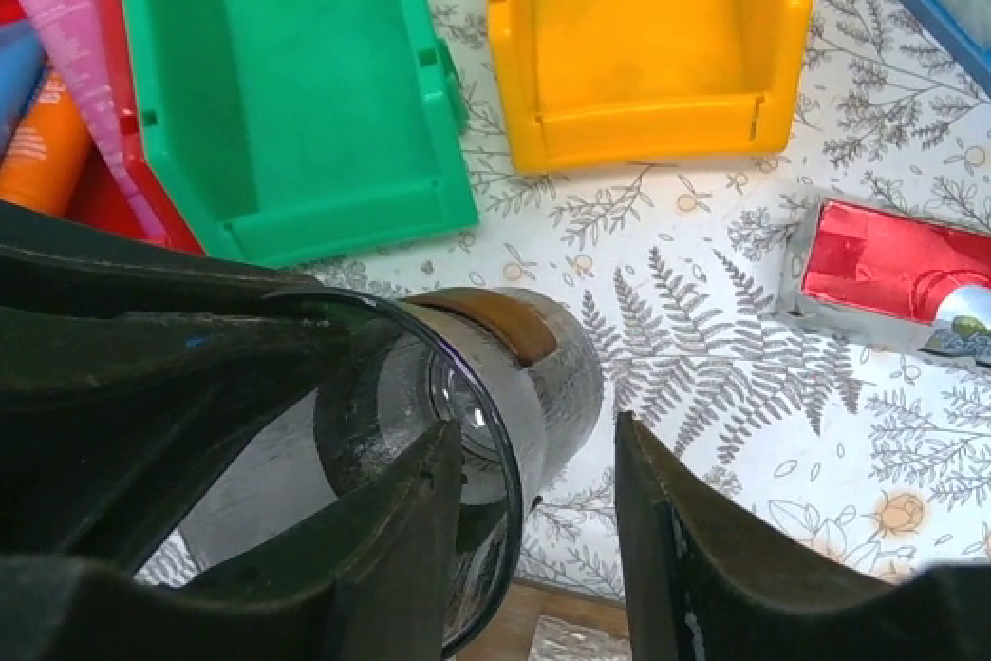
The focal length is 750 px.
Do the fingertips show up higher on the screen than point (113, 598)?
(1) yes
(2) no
(1)

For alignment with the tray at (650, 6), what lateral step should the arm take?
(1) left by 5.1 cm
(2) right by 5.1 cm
(2)

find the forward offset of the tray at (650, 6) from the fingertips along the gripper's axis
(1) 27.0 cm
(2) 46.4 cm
(1)

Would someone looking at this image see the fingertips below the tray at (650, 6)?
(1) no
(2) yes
(2)

